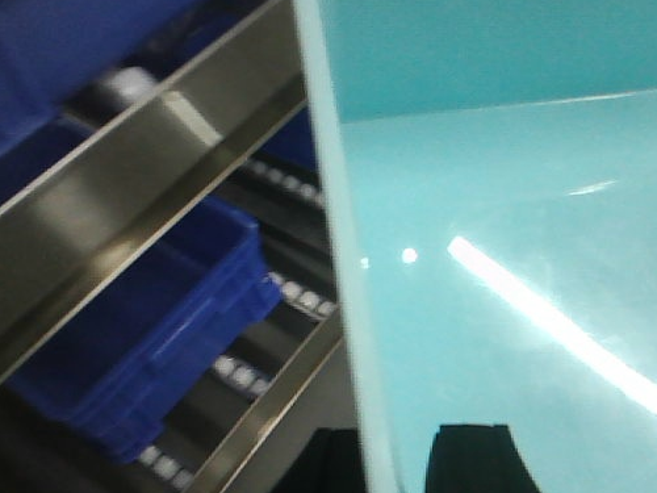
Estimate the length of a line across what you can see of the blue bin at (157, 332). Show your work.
Actual size ≈ 30.8 cm
Endpoints: (67, 423), (257, 233)
Apparent size = √((257 − 67)² + (423 − 233)²) = 269 px
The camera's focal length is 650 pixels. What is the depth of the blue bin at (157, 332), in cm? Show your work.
Depth = focal length × actual size ÷ apparent size = 650 × 30.8 ÷ 269 = 74.4 cm
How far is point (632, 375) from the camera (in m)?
0.203
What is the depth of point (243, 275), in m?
0.871
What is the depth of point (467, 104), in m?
0.235
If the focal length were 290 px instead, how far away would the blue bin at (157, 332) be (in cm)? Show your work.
Depth = focal length × actual size ÷ apparent size = 290 × 30.8 ÷ 269 = 33.2 cm
